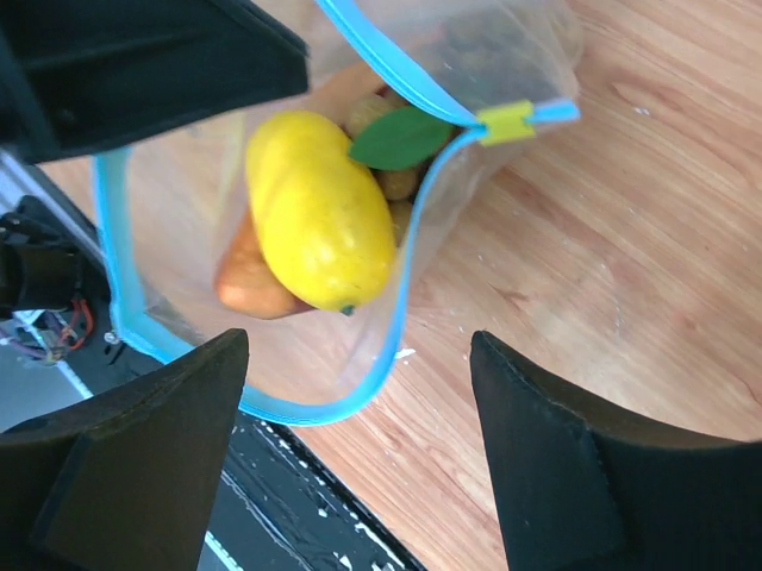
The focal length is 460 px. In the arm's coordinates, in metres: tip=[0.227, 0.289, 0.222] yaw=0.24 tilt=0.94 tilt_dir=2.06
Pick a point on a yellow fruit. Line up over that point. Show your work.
Yellow fruit: pixel (318, 205)
Going straight down, the gripper lands at: (456, 316)
Offset right in the image ≈ -0.032 m
Offset up in the image ≈ 0.053 m
Image right, in the arm's axes = (cos(yaw), sin(yaw)) = (cos(0.24), sin(0.24)) = (0.971, 0.238)
Image up, in the arm's axes = (-sin(yaw), cos(yaw)) = (-0.238, 0.971)
Move = offset right · image right + offset up · image up = -0.032 · (0.971, 0.238) + 0.053 · (-0.238, 0.971) = (-0.044, 0.044) m
Target = tip + move = (0.227, 0.289) + (-0.044, 0.044) = (0.183, 0.333) m
Distance to move = √((-0.044)² + 0.044²) = 0.062 m
Lined up before moving (within 0.02 m)? 0.062 ≥ 0.02, so no
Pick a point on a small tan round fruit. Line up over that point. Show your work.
Small tan round fruit: pixel (358, 121)
Going straight down, the gripper lands at: (456, 316)
Offset right in the image ≈ -0.024 m
Offset up in the image ≈ 0.099 m
Image right, in the arm's axes = (cos(yaw), sin(yaw)) = (cos(0.24), sin(0.24)) = (0.971, 0.238)
Image up, in the arm's axes = (-sin(yaw), cos(yaw)) = (-0.238, 0.971)
Move = offset right · image right + offset up · image up = -0.024 · (0.971, 0.238) + 0.099 · (-0.238, 0.971) = (-0.047, 0.090) m
Target = tip + move = (0.227, 0.289) + (-0.047, 0.090) = (0.180, 0.379) m
Distance to move = √((-0.047)² + 0.090²) = 0.102 m
Lined up before moving (within 0.02 m)? 0.102 ≥ 0.02, so no
